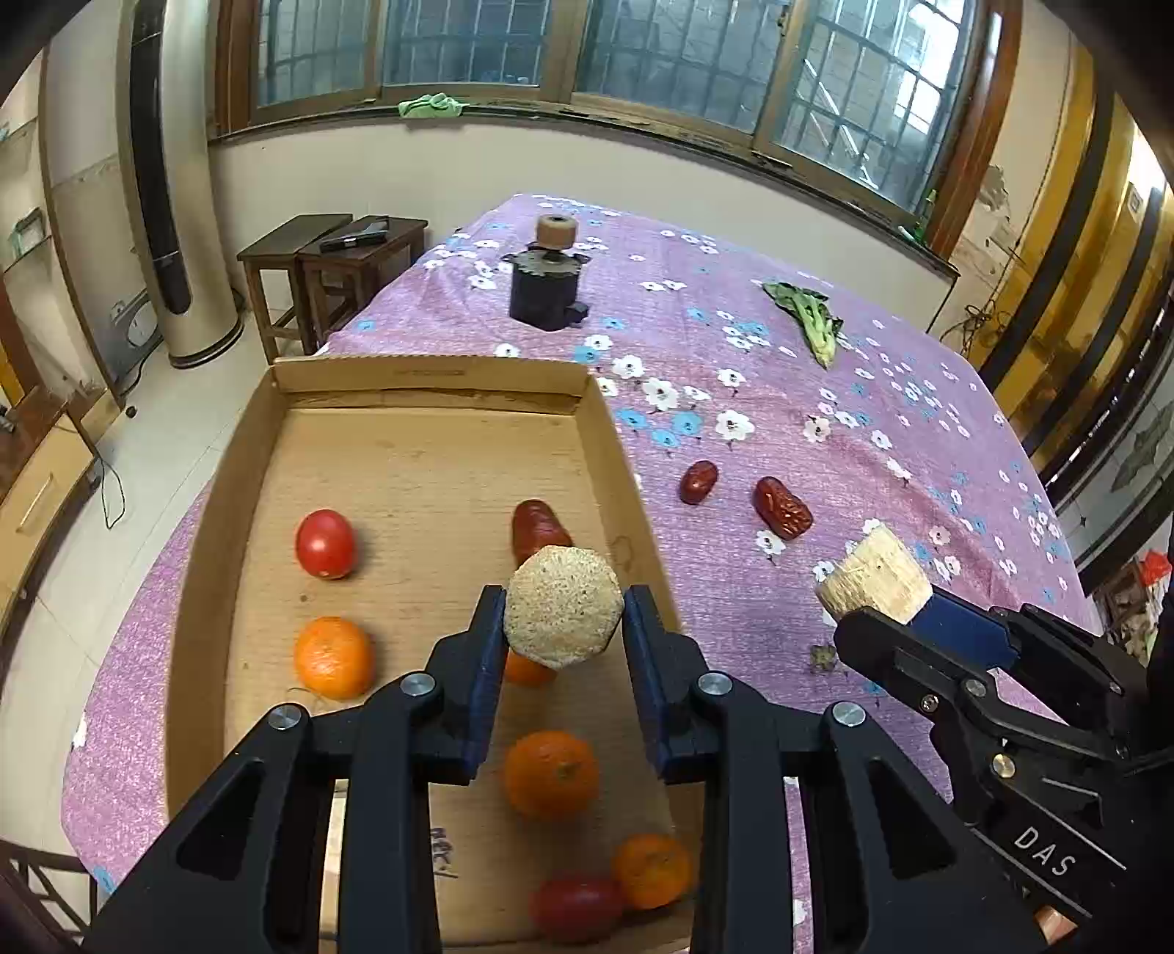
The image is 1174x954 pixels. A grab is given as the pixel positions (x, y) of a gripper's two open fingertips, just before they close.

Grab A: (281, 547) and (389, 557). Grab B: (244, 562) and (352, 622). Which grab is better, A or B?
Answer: A

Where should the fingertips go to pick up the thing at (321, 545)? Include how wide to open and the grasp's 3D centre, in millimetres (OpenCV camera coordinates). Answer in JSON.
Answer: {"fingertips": [[285, 580], [379, 536]], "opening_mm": 51, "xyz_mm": [-109, 36, 189]}

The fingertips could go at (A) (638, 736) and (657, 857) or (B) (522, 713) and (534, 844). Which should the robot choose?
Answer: B

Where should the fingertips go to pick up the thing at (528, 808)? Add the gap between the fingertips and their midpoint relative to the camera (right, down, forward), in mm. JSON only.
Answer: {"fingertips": [[531, 712], [561, 844]], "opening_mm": 58, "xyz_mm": [-7, 115, 149]}

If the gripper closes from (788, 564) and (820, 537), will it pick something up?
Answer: No

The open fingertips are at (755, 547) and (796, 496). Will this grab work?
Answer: Yes

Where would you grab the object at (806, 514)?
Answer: [[740, 484], [806, 547]]

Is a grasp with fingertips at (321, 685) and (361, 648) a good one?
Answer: No

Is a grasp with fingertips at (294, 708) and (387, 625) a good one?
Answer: Yes

